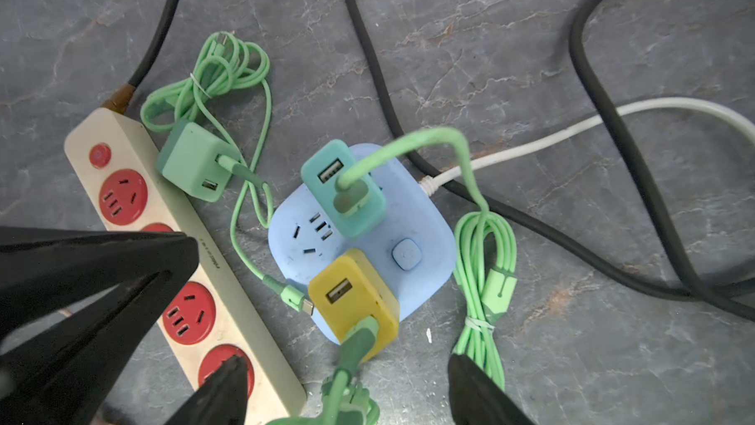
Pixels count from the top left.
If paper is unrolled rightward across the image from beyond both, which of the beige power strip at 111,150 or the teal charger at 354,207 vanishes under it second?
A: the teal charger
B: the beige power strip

A

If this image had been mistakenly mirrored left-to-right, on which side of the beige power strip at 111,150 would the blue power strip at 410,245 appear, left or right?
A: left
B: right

A

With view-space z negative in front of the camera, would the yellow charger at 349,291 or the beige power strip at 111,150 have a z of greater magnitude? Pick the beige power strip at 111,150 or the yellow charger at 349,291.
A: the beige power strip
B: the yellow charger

A

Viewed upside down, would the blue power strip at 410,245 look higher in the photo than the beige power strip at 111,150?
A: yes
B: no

A

